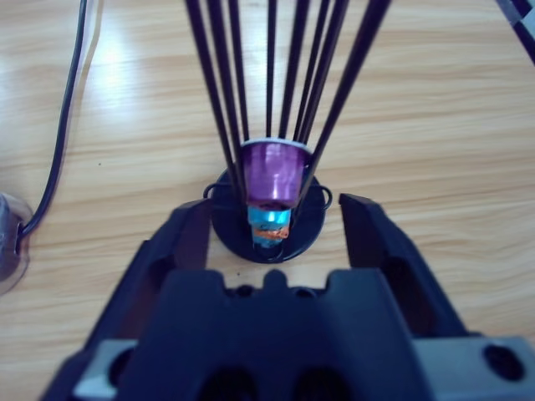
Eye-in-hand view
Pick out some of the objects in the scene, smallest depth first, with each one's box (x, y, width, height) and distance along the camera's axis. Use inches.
purple coffee capsule: [242, 138, 68, 72]; 3.9 in
clear plastic object: [0, 193, 32, 103]; 8.3 in

